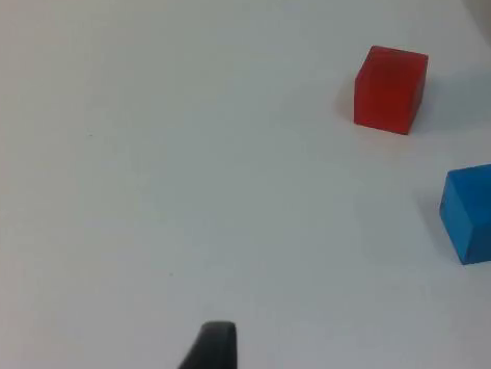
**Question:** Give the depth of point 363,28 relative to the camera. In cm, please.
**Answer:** 64.8 cm

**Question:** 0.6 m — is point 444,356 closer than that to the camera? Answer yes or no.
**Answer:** yes

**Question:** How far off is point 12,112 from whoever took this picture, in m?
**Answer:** 0.615 m

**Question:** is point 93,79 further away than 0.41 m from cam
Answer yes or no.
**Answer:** yes

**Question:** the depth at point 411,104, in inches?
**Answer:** 20.4 in

